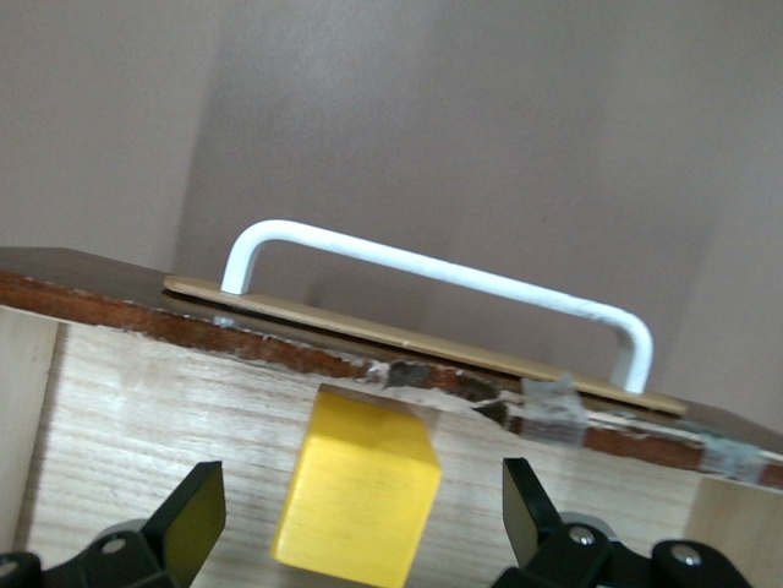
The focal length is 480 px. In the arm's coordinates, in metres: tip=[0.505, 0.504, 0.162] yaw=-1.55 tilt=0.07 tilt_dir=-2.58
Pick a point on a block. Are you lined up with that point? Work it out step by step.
Block: pixel (357, 490)
Spot straight below the gripper: (363, 468)
Gap right in the image: about -0.002 m
Gap up in the image: about -0.006 m
Image right, in the arm's axes = (cos(yaw), sin(yaw)) = (cos(-1.55), sin(-1.55)) = (0.021, -1.000)
Image up, in the arm's axes = (-sin(yaw), cos(yaw)) = (1.000, 0.021)
Move = gap right * image right + gap up * image up = -0.002 * (0.021, -1.000) + (-0.006) * (1.000, 0.021) = (-0.006, 0.002) m
Goal = tip + move = (0.505, 0.504) + (-0.006, 0.002) = (0.499, 0.506) m
Distance to move = sqrt((-0.006)^2 + 0.002^2) = 0.006 m
Lined up (within 0.02 m)? 0.006 < 0.02, so yes
